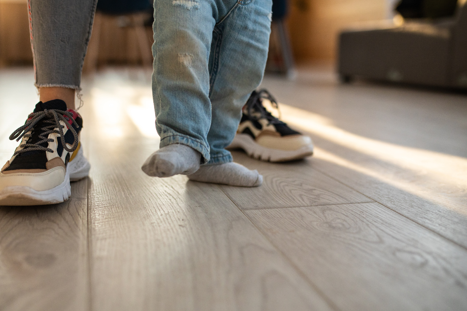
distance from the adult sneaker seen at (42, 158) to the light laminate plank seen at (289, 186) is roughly 348 millimetres
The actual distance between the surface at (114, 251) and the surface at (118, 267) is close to 33 millimetres.
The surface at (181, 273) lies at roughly 603 millimetres from the camera.
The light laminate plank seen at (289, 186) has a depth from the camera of 862 millimetres.
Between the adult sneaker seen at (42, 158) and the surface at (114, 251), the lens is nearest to the surface at (114, 251).
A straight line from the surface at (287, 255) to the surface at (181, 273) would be 118 millimetres long.
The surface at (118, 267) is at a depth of 611 millimetres.
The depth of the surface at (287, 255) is 635 millimetres.
